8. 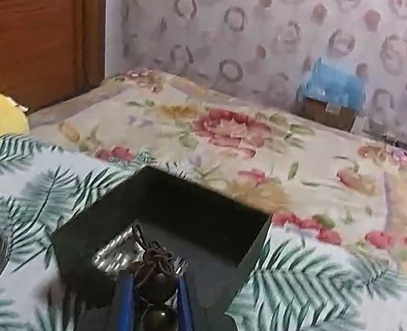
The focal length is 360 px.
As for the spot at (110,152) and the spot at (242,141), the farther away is the spot at (242,141).
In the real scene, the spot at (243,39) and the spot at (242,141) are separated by 43.6 inches, point to point.
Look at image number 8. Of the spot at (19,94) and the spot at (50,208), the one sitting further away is the spot at (19,94).
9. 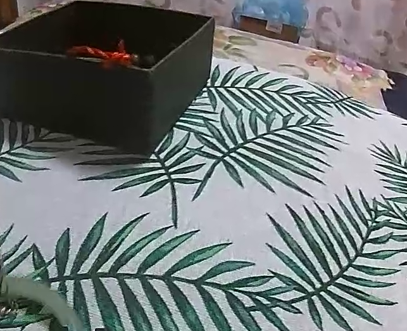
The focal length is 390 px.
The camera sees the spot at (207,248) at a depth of 7.2 inches.
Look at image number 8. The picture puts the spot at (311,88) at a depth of 77.7 inches.
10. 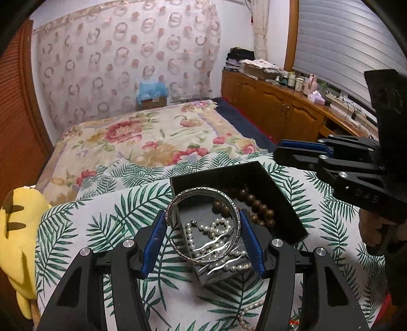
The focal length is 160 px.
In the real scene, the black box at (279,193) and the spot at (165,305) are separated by 7.7 inches, point to point.
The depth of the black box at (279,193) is 7.1 inches.
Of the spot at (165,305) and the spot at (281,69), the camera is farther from the spot at (281,69).
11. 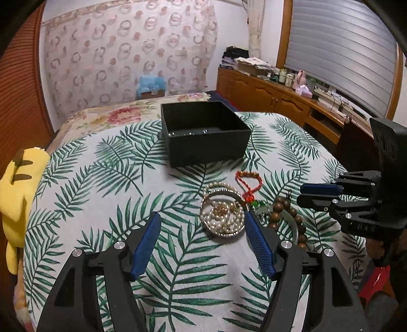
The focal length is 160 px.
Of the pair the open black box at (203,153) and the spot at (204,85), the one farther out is the spot at (204,85).
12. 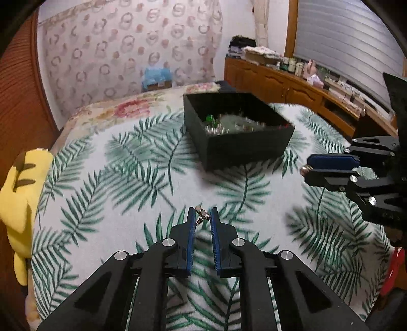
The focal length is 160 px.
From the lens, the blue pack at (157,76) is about 63.4 inches away.
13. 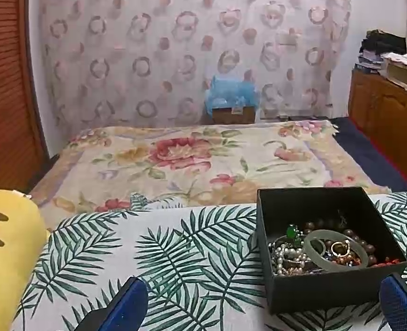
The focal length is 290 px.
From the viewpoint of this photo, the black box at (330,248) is 11.1 inches away.
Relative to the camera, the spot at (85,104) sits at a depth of 81.8 inches.
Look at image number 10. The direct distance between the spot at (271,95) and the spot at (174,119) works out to 39.3 inches.
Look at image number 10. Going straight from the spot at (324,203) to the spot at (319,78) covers 66.9 inches.
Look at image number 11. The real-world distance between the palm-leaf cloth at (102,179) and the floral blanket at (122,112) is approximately 42.4 inches.
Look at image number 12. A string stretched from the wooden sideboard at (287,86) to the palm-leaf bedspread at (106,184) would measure 62.7 inches.
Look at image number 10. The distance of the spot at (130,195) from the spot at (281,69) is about 77.2 inches.
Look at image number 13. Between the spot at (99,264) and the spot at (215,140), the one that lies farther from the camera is the spot at (215,140).
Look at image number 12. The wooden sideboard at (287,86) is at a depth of 45.7 inches.
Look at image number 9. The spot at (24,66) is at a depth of 8.6 inches.
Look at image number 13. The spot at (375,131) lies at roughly 71.4 inches from the camera.
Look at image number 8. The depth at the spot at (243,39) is 81.0 inches.
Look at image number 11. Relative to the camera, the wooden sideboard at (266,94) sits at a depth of 54.4 inches.
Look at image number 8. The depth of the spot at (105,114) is 45.7 inches.
